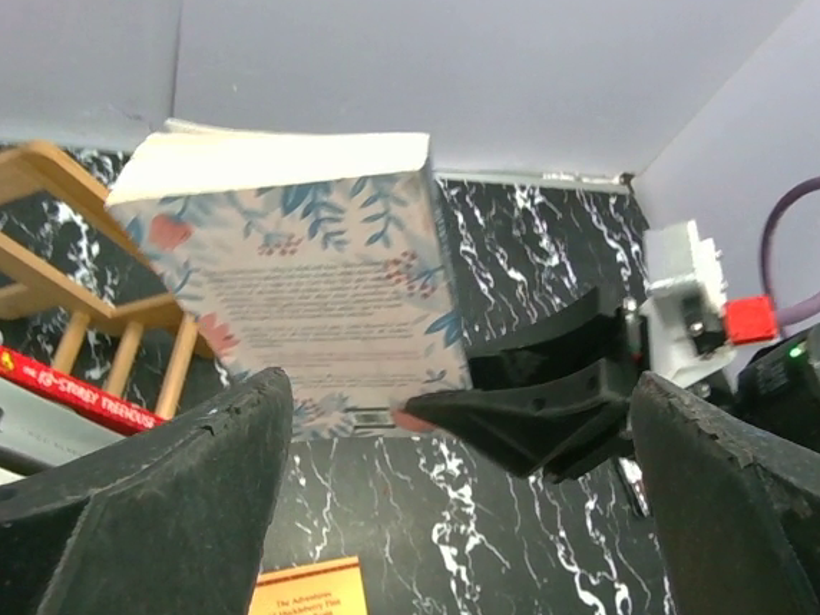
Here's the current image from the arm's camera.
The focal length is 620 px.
Input: Seen from the camera, does reaching the red book seen at 125,417 from its left put the hand between the white leaf-patterned book seen at 285,227 and the red book seen at 125,417?
Output: no
Input: To nest the red book seen at 125,417 onto the white leaf-patterned book seen at 285,227, which horizontal direction must the red book seen at 125,417 move as the camera sees it: left or right?
Output: right
Input: Suppose the picture is drawn on a screen starting at its top row. Which shows up first, the red book seen at 125,417 or the white leaf-patterned book seen at 285,227?
Output: the white leaf-patterned book
